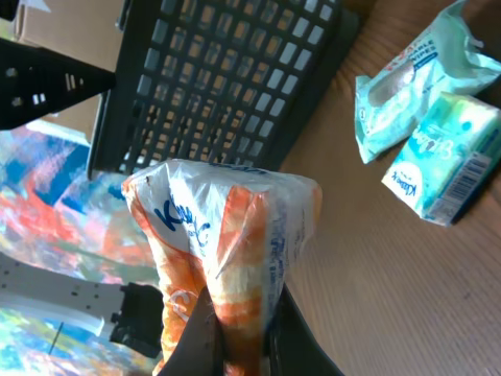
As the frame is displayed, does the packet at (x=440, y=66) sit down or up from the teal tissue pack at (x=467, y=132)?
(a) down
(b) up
(b)
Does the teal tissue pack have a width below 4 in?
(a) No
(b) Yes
(b)
